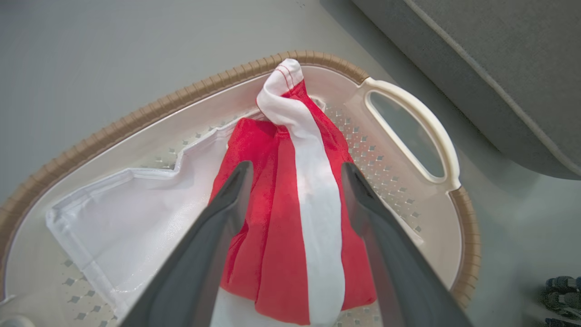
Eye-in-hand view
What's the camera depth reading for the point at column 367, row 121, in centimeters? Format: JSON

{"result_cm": 20.9}

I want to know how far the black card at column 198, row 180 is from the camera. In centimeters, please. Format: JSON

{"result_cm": null}

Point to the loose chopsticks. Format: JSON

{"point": null}

